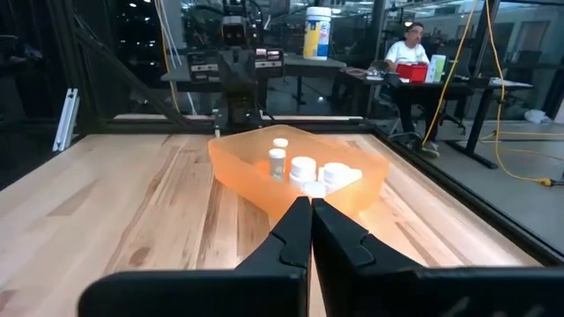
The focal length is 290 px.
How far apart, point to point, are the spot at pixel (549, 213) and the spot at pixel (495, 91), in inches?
53.2
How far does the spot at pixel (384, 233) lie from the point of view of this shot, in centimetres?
39.6
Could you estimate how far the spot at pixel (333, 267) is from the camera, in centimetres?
7.4
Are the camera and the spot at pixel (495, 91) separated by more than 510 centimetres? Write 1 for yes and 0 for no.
0
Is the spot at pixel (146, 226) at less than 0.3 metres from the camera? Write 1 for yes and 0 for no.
0
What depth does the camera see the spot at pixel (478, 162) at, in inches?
114.2
